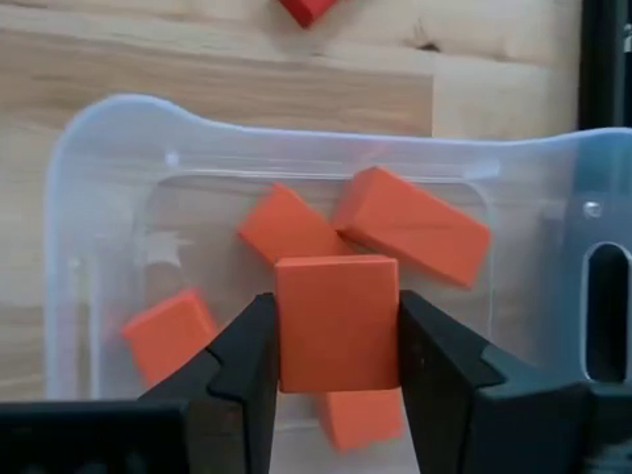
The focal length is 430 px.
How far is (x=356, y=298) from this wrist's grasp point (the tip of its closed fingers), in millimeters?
15

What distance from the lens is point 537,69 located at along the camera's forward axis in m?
0.237

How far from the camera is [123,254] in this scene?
0.594 ft

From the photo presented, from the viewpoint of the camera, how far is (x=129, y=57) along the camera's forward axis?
180 mm

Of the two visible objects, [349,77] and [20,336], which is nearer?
[20,336]

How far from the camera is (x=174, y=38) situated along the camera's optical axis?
0.185 meters

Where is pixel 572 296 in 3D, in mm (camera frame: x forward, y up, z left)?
(238, -33, -139)

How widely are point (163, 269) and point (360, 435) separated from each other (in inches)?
4.23

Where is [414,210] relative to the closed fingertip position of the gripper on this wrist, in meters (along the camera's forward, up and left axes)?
(0.070, 0.030, -0.036)

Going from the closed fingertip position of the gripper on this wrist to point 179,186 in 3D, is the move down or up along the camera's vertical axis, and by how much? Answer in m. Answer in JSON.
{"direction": "up", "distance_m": 0.041}

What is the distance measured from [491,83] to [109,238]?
0.205 meters

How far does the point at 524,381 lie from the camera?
0.213ft

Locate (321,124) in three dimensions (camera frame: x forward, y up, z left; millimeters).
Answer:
(204, 53, -3)

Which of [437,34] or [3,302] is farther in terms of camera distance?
[437,34]

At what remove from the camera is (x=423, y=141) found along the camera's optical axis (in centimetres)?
21.8

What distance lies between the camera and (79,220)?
0.577ft

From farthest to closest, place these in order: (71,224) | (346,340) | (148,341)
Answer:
(71,224), (148,341), (346,340)

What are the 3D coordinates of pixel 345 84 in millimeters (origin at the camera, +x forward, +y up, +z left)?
(207, 73, -14)

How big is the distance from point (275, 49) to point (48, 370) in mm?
174

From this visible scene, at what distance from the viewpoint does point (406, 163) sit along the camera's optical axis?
0.705ft

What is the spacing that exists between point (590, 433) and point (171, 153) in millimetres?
178

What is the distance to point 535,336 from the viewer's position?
0.789 feet

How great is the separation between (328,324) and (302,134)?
0.411ft

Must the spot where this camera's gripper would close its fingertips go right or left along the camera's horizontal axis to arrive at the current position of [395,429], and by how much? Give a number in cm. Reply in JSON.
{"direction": "right", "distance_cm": 2.7}

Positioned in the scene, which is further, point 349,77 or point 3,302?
point 349,77

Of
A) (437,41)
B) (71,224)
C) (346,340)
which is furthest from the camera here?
(437,41)

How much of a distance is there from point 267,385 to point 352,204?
0.112m
